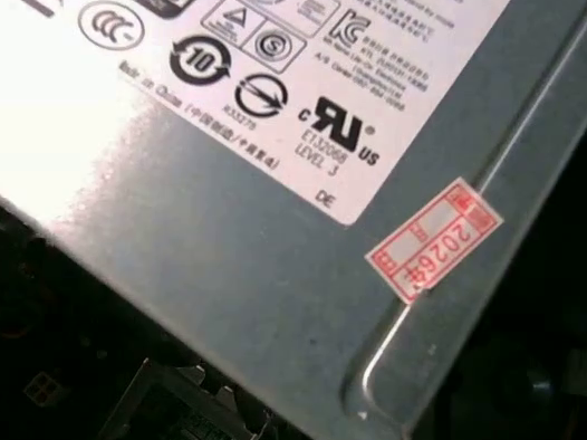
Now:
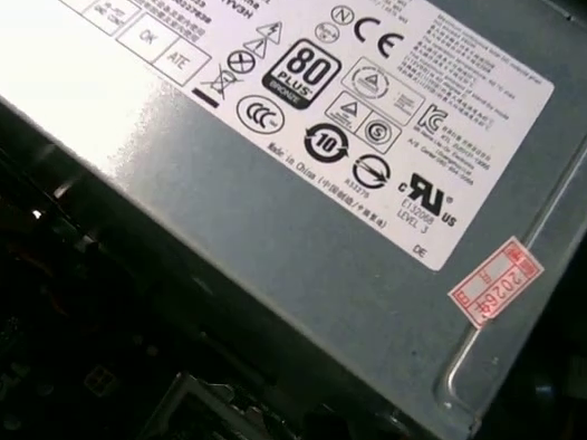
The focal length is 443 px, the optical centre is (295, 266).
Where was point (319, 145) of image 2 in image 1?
[190, 63]
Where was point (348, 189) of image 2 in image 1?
[227, 118]
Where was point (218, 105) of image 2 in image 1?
[53, 14]
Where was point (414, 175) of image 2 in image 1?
[321, 100]
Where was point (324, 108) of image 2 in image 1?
[200, 17]
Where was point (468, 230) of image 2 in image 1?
[395, 170]
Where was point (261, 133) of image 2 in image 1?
[110, 49]
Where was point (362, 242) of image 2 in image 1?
[243, 189]
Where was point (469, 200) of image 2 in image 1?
[398, 130]
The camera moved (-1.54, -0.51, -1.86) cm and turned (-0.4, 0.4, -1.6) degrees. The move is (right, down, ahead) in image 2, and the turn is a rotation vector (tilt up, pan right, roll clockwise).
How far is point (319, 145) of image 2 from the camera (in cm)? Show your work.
Match in image 1: (190, 63)
Lens distortion: small
Corrected for the turn = (190, 63) rotated by (0.4, -0.4, 1.6) degrees = (192, 56)
Shift in x = 192 - 319 = -127 px
Pixels from centre = 192 - 295 = -103 px
Depth = (focal length · move right - pixels from centre · move ahead) / shift = (443 · (-1.54) - (-103) · (-1.86)) / (-127) = (-682.22 - 191.58) / (-127) = -873.8 / (-127) = 6.9 cm
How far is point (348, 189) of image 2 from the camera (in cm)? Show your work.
Match in image 1: (227, 118)
Lens distortion: small
Corrected for the turn = (227, 118) rotated by (0.4, -0.4, 1.6) degrees = (228, 113)
Shift in x = 228 - 348 = -120 px
Pixels from centre = 228 - 295 = -67 px
Depth = (focal length · move right - pixels from centre · move ahead) / shift = (443 · (-1.54) - (-67) · (-1.86)) / (-120) = (-682.22 - 124.62) / (-120) = -806.84 / (-120) = 6.7 cm
